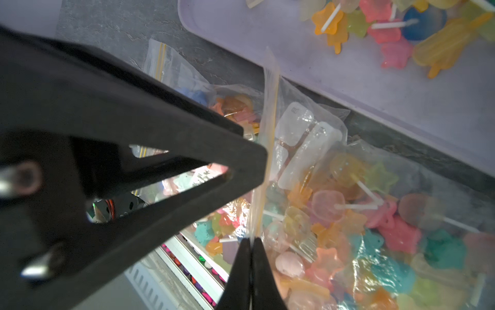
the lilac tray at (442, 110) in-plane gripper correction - Right: 0.129 meters, then up: 0.059 meters
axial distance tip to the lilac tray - 0.053 meters
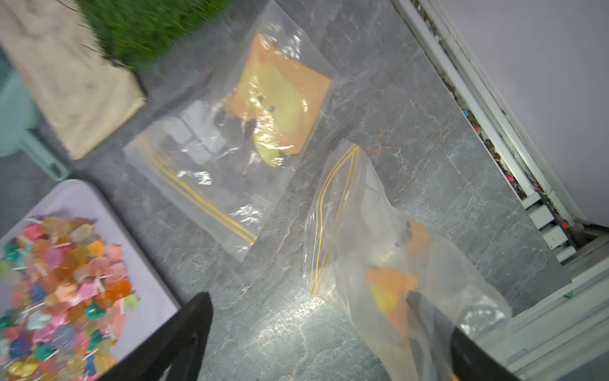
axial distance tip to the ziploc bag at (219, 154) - 0.201 meters
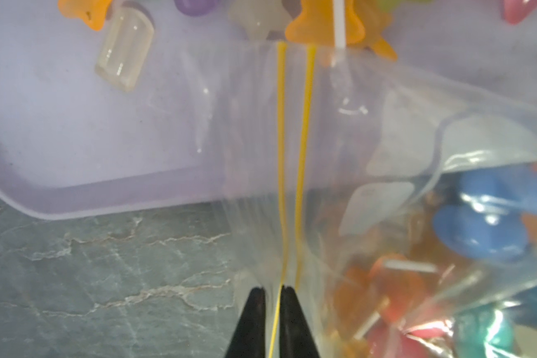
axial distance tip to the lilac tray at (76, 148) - 0.048 meters
